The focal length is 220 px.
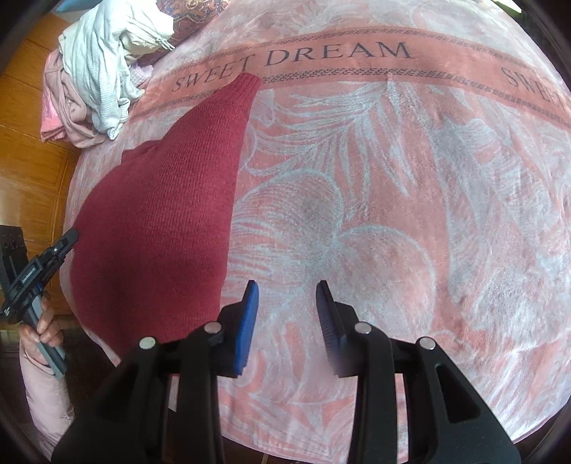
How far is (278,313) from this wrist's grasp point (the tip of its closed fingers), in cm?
8.2

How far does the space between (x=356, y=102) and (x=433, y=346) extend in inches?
9.00

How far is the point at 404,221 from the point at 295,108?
0.167 m

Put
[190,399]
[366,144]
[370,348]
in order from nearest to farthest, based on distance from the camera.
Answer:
1. [190,399]
2. [370,348]
3. [366,144]

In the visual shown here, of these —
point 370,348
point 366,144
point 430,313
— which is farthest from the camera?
point 366,144

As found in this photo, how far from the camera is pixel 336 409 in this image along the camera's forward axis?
0.538 feet

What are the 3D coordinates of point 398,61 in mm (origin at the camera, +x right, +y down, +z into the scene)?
(140, -218, 184)

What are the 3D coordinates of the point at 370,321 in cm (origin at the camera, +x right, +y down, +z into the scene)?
(7.1, 7.5, 16.8)

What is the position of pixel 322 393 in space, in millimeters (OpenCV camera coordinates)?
(34, 158, 173)

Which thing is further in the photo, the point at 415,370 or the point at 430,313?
the point at 430,313

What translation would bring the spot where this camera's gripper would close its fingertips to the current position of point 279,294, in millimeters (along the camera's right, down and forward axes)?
(-9, 21, 74)

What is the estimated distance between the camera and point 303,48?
237mm

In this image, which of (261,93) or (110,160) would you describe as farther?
(110,160)

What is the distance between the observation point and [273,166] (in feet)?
0.727

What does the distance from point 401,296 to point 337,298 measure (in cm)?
5.7

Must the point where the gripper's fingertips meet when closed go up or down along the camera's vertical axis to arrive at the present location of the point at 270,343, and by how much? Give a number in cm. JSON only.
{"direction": "down", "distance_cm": 7.3}

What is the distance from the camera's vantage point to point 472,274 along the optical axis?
14.1 cm

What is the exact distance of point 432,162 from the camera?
0.545ft

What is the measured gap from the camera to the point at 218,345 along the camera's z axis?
74 millimetres

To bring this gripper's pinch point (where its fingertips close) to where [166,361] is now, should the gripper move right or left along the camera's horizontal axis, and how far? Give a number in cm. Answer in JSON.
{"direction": "left", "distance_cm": 4.8}

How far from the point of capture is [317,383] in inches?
7.00

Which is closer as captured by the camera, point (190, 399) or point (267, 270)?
point (190, 399)

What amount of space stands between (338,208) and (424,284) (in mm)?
103

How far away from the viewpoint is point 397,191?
17.5cm

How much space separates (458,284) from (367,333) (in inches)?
5.40

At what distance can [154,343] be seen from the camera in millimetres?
66

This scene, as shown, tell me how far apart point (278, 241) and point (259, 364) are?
13.2cm
